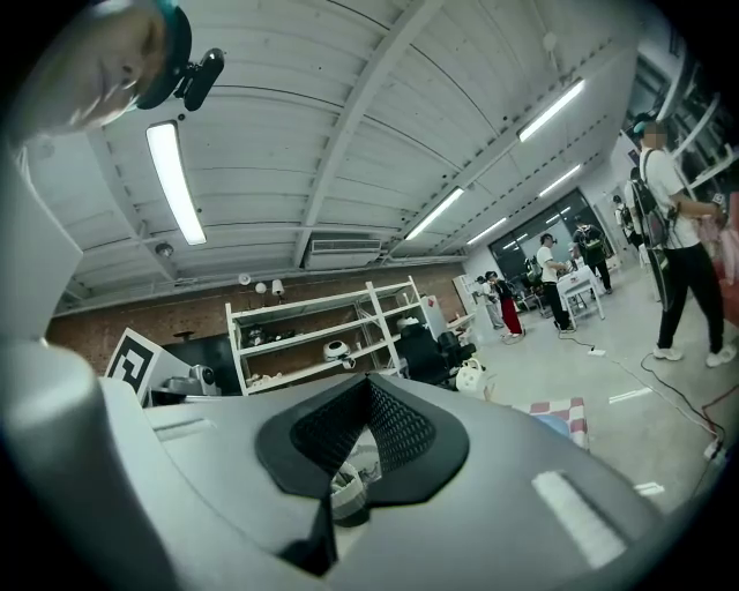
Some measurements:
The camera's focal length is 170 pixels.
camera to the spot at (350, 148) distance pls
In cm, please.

145.0 centimeters

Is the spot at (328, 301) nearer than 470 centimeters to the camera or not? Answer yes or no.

yes

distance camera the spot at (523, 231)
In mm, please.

4307 millimeters

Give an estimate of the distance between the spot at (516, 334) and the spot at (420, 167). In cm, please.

375.3 centimeters

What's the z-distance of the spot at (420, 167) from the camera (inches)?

76.6 inches

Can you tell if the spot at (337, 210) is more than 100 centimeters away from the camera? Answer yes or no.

yes

